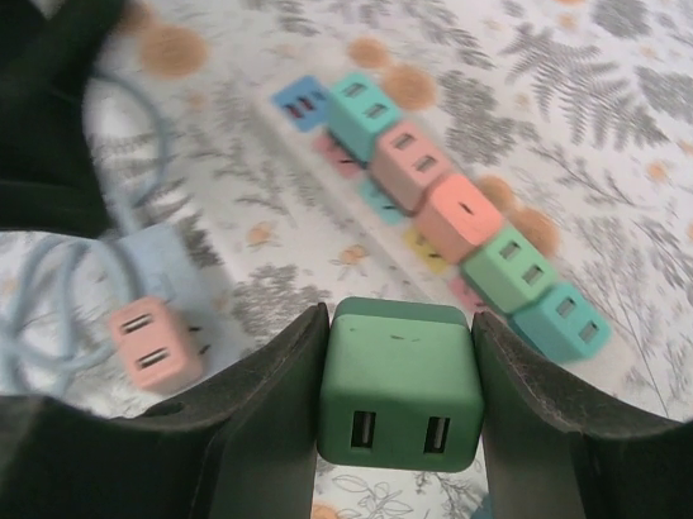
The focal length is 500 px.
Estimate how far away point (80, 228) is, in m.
0.209
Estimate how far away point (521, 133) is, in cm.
39.2
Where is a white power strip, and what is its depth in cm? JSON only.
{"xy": [387, 231], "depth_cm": 31.2}
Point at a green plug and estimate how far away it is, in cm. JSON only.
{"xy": [400, 389], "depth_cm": 11.7}
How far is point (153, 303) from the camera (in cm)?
23.3
